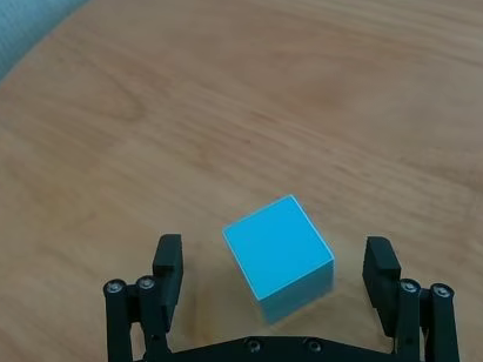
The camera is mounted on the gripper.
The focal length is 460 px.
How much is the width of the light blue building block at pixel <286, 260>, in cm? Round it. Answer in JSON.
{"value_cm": 3}

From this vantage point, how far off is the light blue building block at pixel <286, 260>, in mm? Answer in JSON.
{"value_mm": 160}

